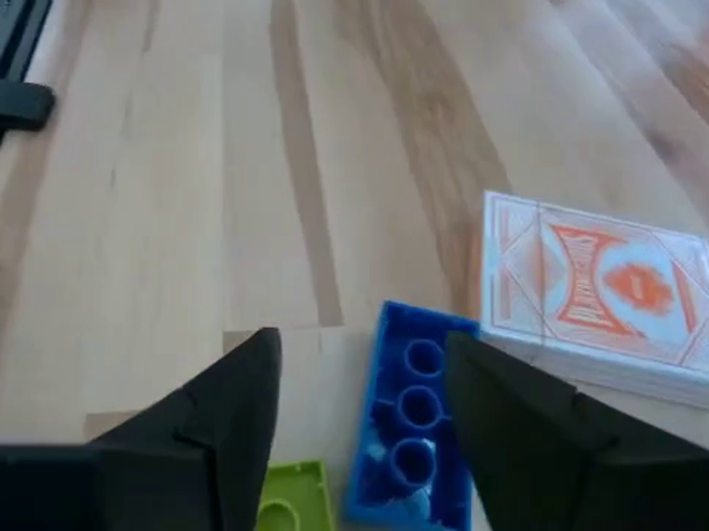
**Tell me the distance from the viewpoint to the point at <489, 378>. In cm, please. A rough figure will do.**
It's 8 centimetres away.

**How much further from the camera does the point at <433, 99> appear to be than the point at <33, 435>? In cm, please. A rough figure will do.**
The gap is 12 centimetres.

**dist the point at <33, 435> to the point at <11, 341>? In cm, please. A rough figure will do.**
Roughly 4 centimetres.

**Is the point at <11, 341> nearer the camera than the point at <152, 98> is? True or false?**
true

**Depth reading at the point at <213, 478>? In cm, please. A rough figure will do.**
6 centimetres, roughly.

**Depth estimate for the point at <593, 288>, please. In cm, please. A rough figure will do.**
It's about 18 centimetres away.

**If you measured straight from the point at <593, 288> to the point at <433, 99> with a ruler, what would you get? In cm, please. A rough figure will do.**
~13 centimetres

